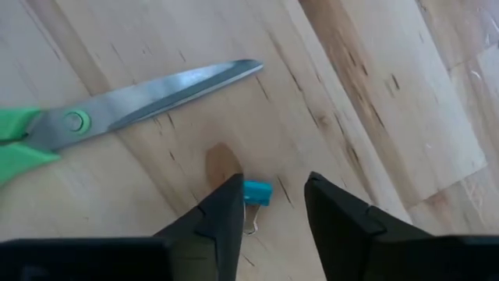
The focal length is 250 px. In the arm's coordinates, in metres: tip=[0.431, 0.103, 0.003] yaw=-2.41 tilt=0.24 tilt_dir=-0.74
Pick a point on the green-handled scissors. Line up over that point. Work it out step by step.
Green-handled scissors: pixel (39, 131)
Spot straight below the gripper: (278, 180)
Gap right in the image ≈ -0.098 m
Gap up in the image ≈ 0.022 m
Image right, in the arm's axes = (cos(yaw), sin(yaw)) = (cos(-2.41), sin(-2.41)) = (-0.744, -0.668)
Image up, in the arm's axes = (-sin(yaw), cos(yaw)) = (0.668, -0.744)
Move = gap right * image right + gap up * image up = -0.098 * (-0.744, -0.668) + 0.022 * (0.668, -0.744) = (0.088, 0.049) m
Target = tip + move = (0.431, 0.103) + (0.088, 0.049) = (0.519, 0.152) m
Length of the move = sqrt(0.088^2 + 0.049^2) = 0.101 m
Lined up to begin with (within 0.02 m)? 0.101 >= 0.02, so no
